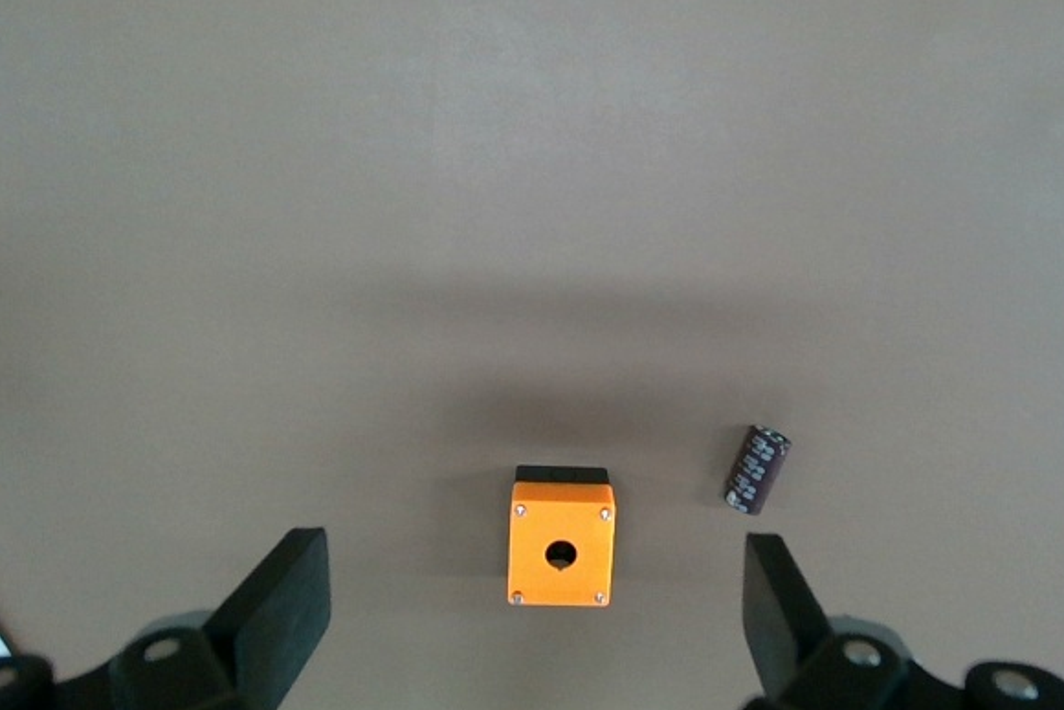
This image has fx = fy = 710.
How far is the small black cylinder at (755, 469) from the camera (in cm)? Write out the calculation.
True size ≈ 6.6 cm
Edges: (738, 511), (772, 430)
Size in the image = √((772 − 738)² + (511 − 430)²) = 88 px
Distance = focal length × true size ÷ size in the image = 710 × 6.6 ÷ 88 = 53.2 cm
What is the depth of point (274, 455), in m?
0.534
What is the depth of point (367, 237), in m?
0.509
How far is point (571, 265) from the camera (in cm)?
52.0
